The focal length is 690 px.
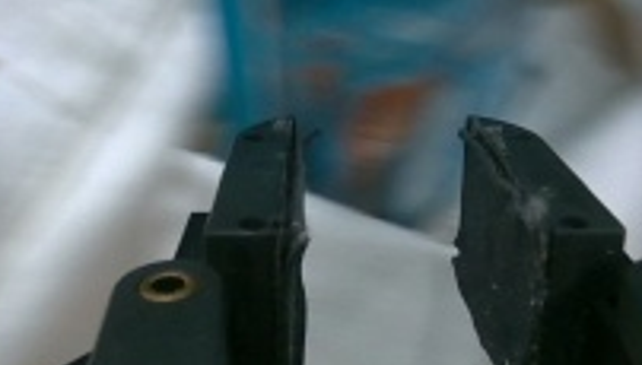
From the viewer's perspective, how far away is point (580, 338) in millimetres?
77

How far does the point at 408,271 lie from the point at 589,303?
119mm

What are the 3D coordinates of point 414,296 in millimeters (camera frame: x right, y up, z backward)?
(26, -31, -195)

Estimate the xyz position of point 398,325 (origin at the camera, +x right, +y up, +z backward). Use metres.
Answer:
(0.022, -0.039, -0.195)

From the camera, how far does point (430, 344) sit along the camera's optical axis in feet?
0.64

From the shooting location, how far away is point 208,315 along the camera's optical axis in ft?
0.22

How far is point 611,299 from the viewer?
0.07 meters

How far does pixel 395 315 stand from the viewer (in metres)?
0.20

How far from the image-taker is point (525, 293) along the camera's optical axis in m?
0.08

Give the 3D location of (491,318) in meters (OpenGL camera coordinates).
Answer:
(0.022, -0.018, -0.092)

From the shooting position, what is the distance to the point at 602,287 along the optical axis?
2.95 inches

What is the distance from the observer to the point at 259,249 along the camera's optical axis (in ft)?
0.25

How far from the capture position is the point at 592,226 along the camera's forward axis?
0.243ft
